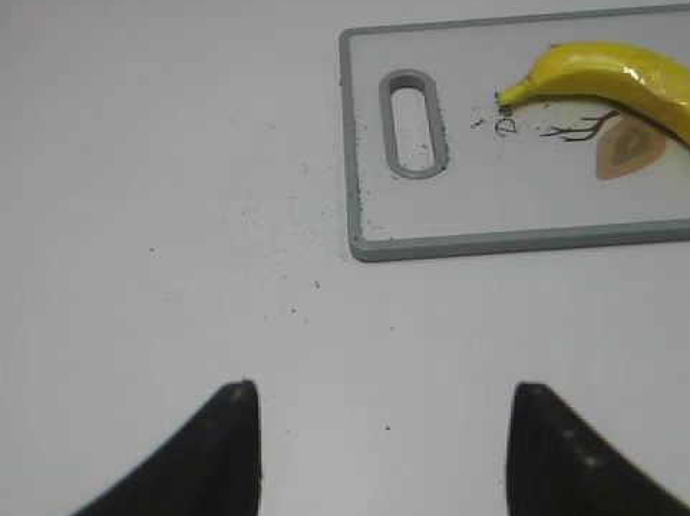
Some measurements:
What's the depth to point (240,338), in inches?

Approximately 15.5 in.

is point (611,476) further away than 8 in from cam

No.

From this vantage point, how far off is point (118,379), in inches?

Approximately 15.2 in.

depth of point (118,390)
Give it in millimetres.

Approximately 382 mm.

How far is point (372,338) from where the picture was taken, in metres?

Approximately 0.385 m.

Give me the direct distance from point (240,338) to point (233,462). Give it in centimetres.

Approximately 29.7 cm.

